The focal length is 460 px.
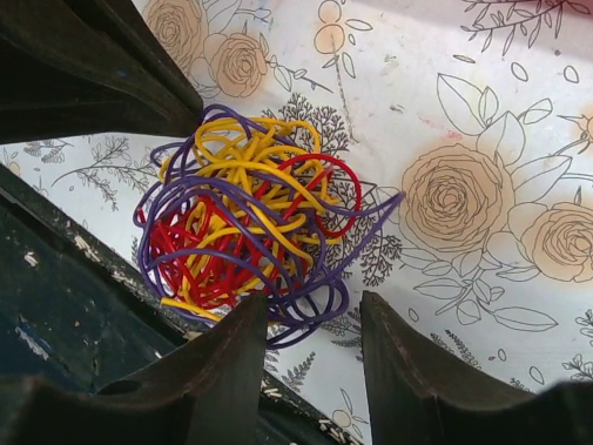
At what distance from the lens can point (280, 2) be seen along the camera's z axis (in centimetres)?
19.0

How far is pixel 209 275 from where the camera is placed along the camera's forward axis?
0.16 m

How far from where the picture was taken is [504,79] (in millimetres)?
154

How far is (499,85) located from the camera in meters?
0.15

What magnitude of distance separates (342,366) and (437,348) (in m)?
0.10

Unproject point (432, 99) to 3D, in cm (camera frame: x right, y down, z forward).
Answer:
(4.9, -4.4, 16.5)

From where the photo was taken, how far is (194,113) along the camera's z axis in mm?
175

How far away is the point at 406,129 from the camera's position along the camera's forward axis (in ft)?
0.56

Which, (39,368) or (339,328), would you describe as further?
(39,368)

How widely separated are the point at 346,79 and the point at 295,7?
3.7 cm

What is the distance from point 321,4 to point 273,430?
0.620ft

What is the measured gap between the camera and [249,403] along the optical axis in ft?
0.35

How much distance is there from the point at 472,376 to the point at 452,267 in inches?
3.65

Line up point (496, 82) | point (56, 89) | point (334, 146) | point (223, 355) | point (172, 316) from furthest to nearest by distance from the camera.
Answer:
point (172, 316), point (334, 146), point (496, 82), point (56, 89), point (223, 355)

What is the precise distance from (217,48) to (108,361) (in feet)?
0.59

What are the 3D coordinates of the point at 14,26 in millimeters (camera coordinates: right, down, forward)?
(-56, -39, 95)

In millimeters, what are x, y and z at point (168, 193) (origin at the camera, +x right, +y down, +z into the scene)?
(-44, -10, 160)

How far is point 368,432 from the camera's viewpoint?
18.9cm

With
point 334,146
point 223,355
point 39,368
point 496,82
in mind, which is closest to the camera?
point 223,355

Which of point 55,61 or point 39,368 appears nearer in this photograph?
point 55,61

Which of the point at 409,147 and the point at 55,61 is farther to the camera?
the point at 409,147

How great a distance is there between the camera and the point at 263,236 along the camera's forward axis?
149 millimetres
